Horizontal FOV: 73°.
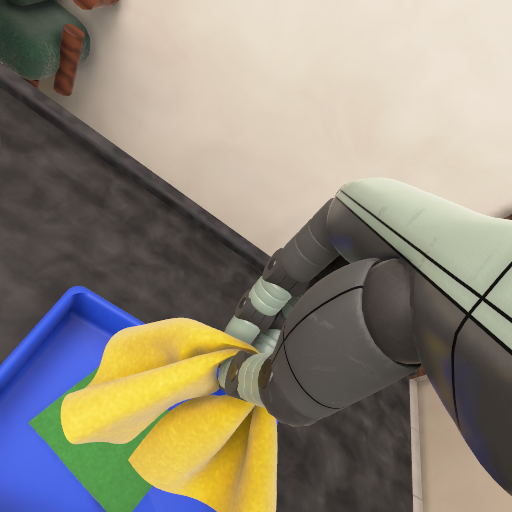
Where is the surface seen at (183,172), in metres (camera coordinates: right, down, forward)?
(-0.306, -0.353, 1.467)

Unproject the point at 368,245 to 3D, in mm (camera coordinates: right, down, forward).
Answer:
(35, -3, 108)

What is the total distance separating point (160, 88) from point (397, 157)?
34.08 inches

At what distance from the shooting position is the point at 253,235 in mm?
1596

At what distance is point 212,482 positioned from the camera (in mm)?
219

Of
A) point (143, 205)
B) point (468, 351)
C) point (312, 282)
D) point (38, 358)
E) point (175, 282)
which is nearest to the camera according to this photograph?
point (468, 351)

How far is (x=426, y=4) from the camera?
88.9 cm

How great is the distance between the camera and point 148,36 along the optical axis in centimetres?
113.5

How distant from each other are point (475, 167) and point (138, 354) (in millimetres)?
1244

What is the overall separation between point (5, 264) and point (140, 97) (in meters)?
1.07

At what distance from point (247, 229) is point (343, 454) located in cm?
113.9

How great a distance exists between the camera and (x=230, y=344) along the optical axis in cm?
18.9

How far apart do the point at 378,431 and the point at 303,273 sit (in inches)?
22.04

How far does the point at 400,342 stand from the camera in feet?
0.28

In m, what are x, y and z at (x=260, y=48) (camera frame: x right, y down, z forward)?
(0.014, -0.637, 1.066)

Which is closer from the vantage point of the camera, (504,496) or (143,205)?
(143,205)

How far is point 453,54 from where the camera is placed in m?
0.94

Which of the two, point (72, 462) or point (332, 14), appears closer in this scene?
point (72, 462)

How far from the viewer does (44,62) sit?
1.05 m

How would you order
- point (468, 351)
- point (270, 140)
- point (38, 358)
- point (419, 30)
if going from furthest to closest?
point (270, 140), point (419, 30), point (38, 358), point (468, 351)

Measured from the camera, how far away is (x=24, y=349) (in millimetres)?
332

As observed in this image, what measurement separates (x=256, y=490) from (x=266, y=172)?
124.8 cm

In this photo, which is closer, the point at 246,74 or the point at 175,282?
the point at 175,282
